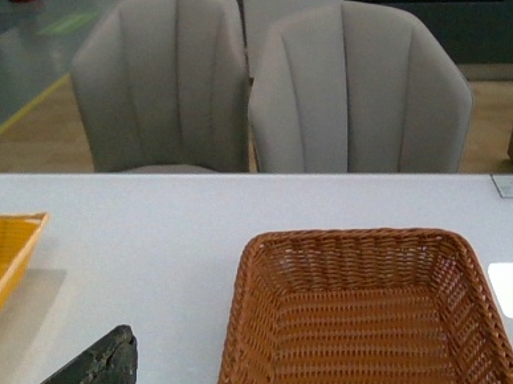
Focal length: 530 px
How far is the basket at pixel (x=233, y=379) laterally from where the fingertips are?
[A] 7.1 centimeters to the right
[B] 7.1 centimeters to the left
[B]
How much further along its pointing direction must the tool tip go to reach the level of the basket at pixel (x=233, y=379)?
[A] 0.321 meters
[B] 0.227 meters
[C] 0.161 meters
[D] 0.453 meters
[B]
